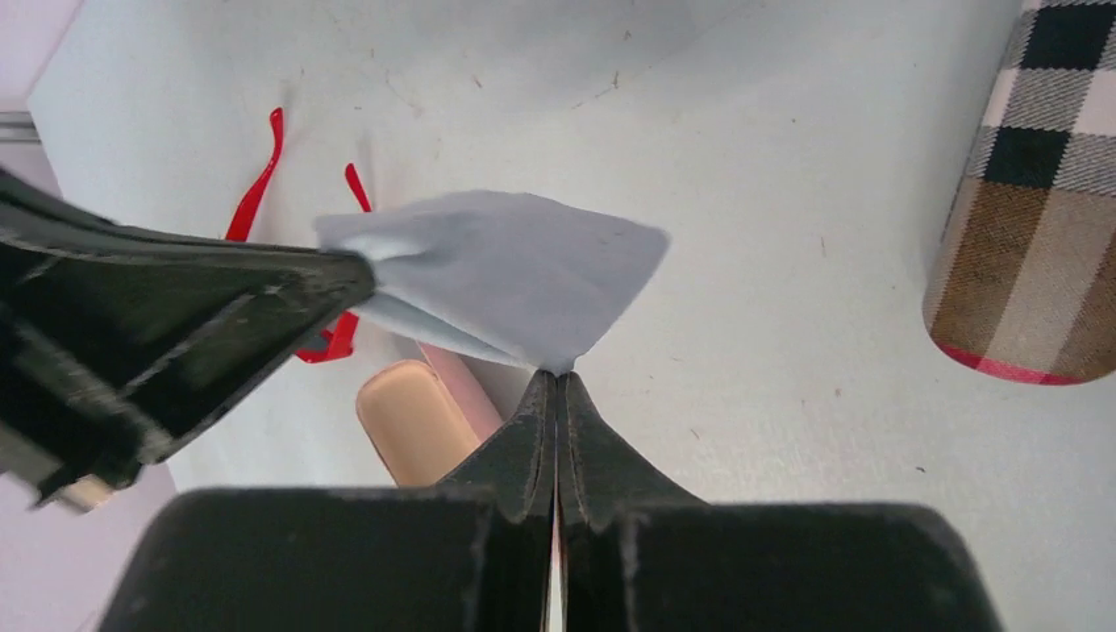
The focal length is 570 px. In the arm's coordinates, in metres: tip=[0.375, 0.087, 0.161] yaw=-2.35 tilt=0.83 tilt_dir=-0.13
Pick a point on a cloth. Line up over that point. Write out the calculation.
Cloth: at (509, 270)
Going straight down, the gripper lands at: (733, 282)
Gap right in the picture ≈ -0.036 m
Gap up in the picture ≈ 0.022 m
Picture right, in the arm's axes = (cos(yaw), sin(yaw)) = (cos(-2.35), sin(-2.35)) = (-0.703, -0.711)
Picture up, in the arm's axes = (-sin(yaw), cos(yaw)) = (0.711, -0.703)
Move = gap right × picture right + gap up × picture up = -0.036 × (-0.703, -0.711) + 0.022 × (0.711, -0.703) = (0.041, 0.010) m
Goal = tip + move = (0.375, 0.087) + (0.041, 0.010) = (0.416, 0.097) m
Length of the move = √(0.041² + 0.010²) = 0.042 m
Lined up before moving (within 0.02 m)? 0.042 ≥ 0.02, so no
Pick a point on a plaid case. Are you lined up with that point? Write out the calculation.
Plaid case: at (1020, 295)
Going straight down, the gripper lands at: (733, 282)
Gap right in the picture ≈ 0.105 m
Gap up in the picture ≈ 0.014 m, after correcting for the viewing angle (in raw pixels, the point is below the landing spot)
Picture right, in the arm's axes = (cos(yaw), sin(yaw)) = (cos(-2.35), sin(-2.35)) = (-0.703, -0.711)
Picture up, in the arm's axes = (-sin(yaw), cos(yaw)) = (0.711, -0.703)
Move = gap right × picture right + gap up × picture up = 0.105 × (-0.703, -0.711) + 0.014 × (0.711, -0.703) = (-0.064, -0.084) m
Goal = tip + move = (0.375, 0.087) + (-0.064, -0.084) = (0.311, 0.003) m
Length of the move = √((-0.064)² + (-0.084)²) = 0.106 m
Lined up (within 0.02 m)? 0.106 ≥ 0.02, so no
